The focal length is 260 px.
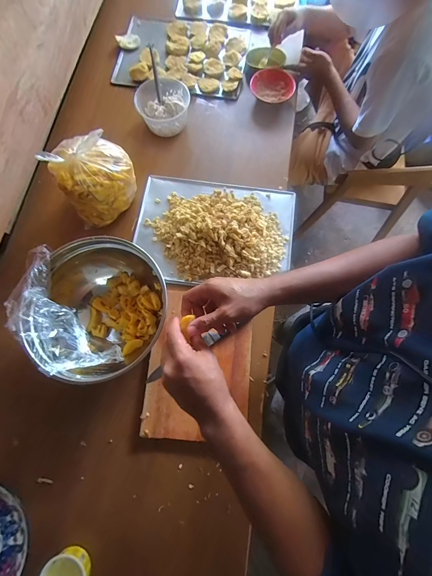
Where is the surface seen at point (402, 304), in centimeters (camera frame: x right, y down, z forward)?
(19.7, 1.7, 27.6)

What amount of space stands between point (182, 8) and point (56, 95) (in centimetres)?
66.8

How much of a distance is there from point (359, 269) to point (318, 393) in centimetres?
18.4

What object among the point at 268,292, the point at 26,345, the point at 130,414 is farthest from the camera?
the point at 130,414

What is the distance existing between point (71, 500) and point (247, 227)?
2.618 feet

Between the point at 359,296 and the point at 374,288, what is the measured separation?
0.026 m

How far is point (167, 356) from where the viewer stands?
35.6 centimetres

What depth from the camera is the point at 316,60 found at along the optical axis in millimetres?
874

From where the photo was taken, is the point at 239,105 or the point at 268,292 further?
the point at 239,105

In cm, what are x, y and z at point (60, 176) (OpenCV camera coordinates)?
(-37.6, -26.8, 62.9)

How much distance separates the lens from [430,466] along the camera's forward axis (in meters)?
0.186

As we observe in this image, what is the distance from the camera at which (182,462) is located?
0.626 metres

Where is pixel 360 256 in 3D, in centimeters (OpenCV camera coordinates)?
(21.3, -4.7, 38.2)

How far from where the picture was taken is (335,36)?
95.6 cm

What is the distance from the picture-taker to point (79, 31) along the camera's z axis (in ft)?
3.167

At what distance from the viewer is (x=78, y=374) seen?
546 mm

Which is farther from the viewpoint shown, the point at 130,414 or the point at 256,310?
the point at 130,414

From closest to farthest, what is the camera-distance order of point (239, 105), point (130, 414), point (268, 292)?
point (268, 292), point (130, 414), point (239, 105)

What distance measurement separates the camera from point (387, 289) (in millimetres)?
298

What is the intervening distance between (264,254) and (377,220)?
1318 millimetres

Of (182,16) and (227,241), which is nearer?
(227,241)

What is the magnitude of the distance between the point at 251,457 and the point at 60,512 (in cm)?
57.0

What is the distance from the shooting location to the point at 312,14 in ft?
2.906
